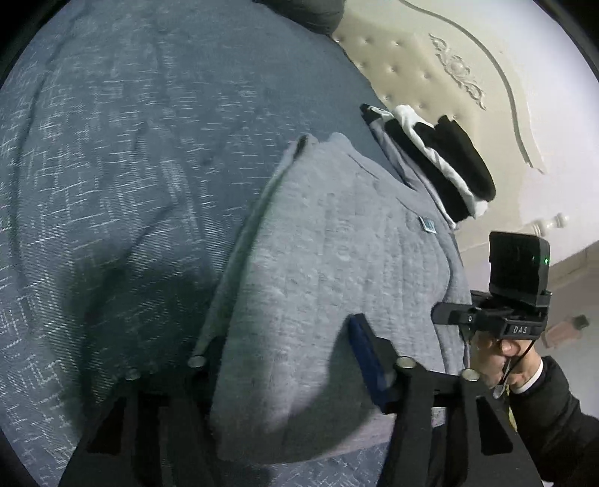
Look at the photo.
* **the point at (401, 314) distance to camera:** 13.6 centimeters
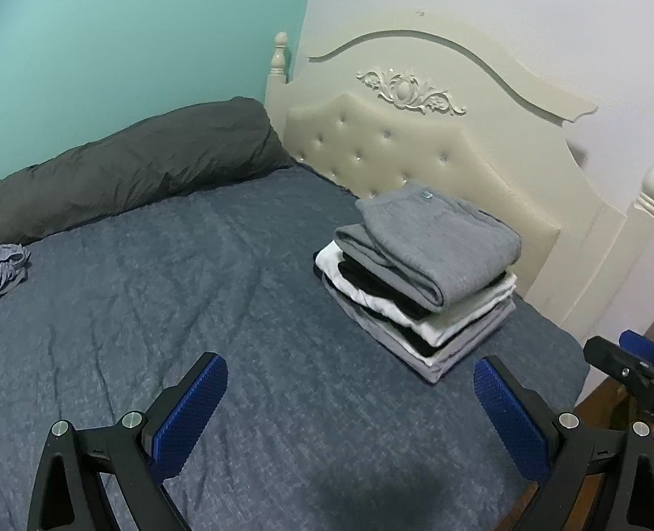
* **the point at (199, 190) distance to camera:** 92.7 centimeters
